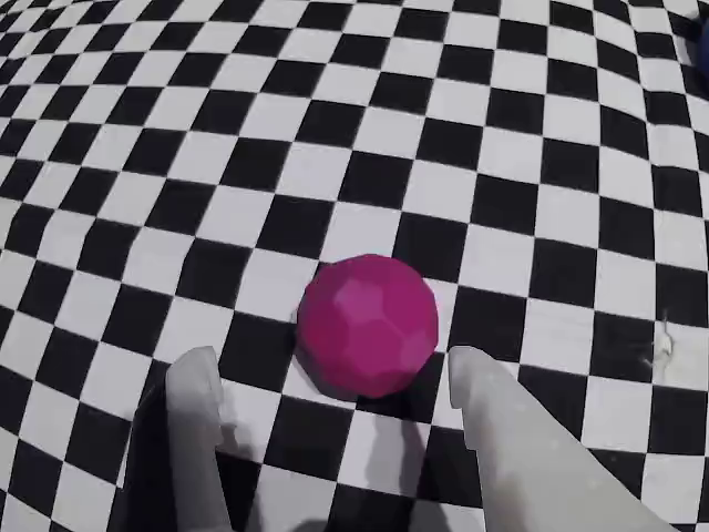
**camera to pixel column 439, row 208 longer than camera to pixel column 336, row 493? (Y/N)**
Y

**How far into the scene is pixel column 53, row 100, counting from the camera? Reply in plain English.**
Around 0.215m.

**How far does the camera sit from pixel column 663, row 369? Reply in plain English.**
Maybe 0.157m.

**Distance from camera: which is greater, pixel column 322, row 460 or pixel column 366, row 197? Reply in plain English.**
Pixel column 366, row 197, by depth.

**Checking: how far is pixel column 51, row 489 from my camera right now? Reply in plain English.**
Approximately 0.140m.

